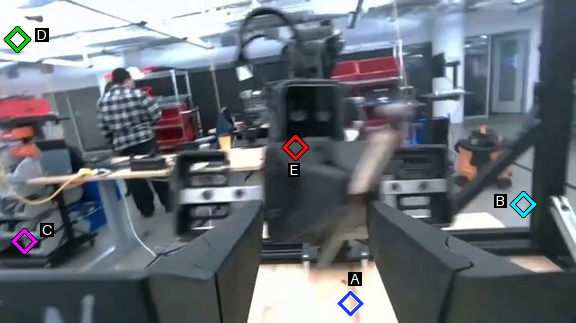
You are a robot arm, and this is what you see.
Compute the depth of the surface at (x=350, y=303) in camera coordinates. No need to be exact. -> 0.4 m
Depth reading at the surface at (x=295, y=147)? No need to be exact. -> 0.2 m
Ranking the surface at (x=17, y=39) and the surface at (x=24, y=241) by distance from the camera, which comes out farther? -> the surface at (x=17, y=39)
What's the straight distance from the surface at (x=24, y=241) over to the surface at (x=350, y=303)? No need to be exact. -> 3.0 m
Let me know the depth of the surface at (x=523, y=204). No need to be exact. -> 2.5 m
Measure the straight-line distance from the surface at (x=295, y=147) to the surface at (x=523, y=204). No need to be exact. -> 3.1 m
